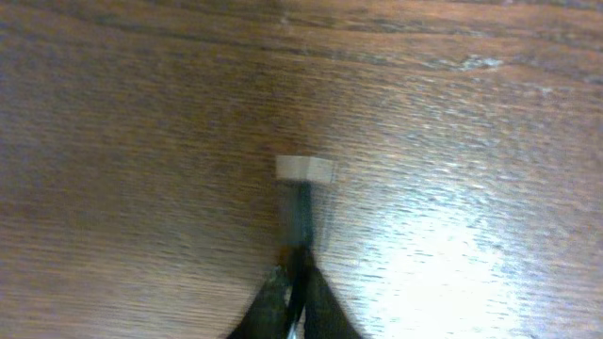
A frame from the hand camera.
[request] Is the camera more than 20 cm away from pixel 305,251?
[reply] No
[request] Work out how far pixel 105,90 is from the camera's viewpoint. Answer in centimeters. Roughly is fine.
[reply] 8
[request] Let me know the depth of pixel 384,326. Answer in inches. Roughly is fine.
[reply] 4
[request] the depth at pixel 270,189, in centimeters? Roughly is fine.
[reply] 9
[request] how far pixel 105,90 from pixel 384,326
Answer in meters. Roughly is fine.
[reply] 0.11
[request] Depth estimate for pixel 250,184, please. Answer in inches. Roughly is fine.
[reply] 4
